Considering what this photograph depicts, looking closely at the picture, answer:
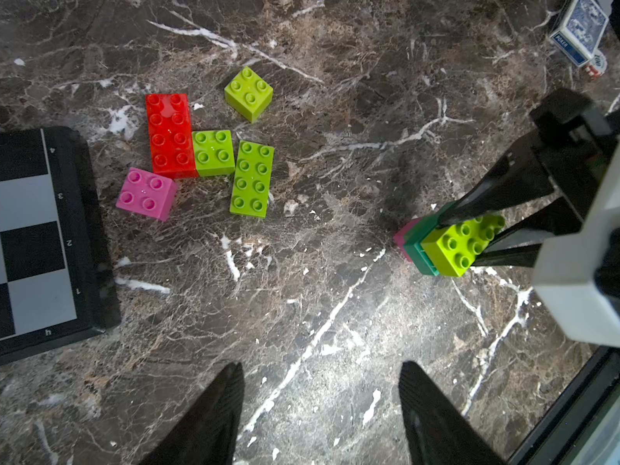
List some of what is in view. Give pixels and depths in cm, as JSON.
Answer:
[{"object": "green toy brick", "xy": [456, 245], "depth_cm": 19.0}]

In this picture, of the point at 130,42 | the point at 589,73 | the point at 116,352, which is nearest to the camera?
the point at 116,352

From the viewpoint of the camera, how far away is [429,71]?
0.31 meters

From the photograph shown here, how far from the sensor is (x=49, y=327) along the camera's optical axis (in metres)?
0.18

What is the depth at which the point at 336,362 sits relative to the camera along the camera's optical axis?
247mm

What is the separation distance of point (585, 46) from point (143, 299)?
2.055 feet

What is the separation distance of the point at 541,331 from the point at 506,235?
198mm

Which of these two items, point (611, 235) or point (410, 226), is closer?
point (611, 235)

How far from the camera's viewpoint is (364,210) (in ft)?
0.89

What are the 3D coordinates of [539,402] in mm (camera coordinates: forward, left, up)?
(295, -264, -181)

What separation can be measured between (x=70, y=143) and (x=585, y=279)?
29.7 cm

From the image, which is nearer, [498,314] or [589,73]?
[498,314]

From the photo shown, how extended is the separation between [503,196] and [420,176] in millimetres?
134

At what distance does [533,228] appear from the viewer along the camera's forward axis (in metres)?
0.18

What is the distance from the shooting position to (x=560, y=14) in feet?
1.22

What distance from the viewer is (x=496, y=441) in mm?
277

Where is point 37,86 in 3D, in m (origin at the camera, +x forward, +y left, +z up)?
(0.215, 0.221, 0.111)

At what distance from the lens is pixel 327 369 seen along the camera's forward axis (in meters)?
0.24
